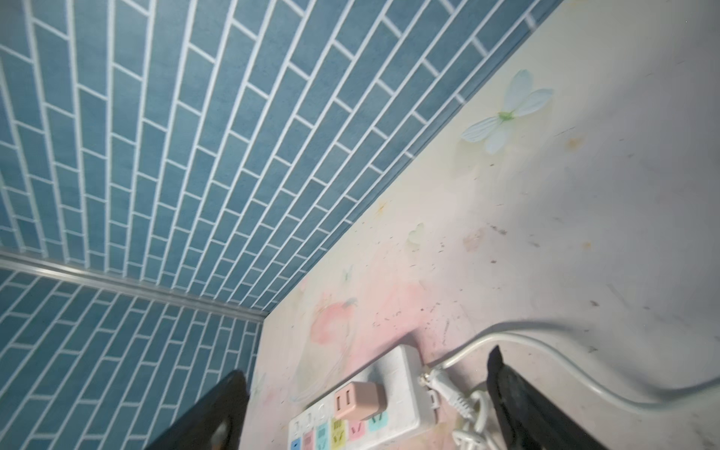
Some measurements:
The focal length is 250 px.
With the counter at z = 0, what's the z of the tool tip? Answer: The drop is 7.6 in.
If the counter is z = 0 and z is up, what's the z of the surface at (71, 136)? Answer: Its height is 20.4 in.
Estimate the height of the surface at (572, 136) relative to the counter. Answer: Its height is 0.0 in.
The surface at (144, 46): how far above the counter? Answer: Its height is 17.0 in.
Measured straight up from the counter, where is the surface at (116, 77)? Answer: Its height is 18.1 in.
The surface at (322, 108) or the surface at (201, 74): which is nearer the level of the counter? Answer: It's the surface at (322, 108).
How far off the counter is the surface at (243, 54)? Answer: It's 12.5 in up.
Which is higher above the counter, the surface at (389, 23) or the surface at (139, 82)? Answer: The surface at (139, 82) is higher.
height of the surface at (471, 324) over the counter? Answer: Its height is 0.0 in.
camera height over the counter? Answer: The camera is at 10.2 in.
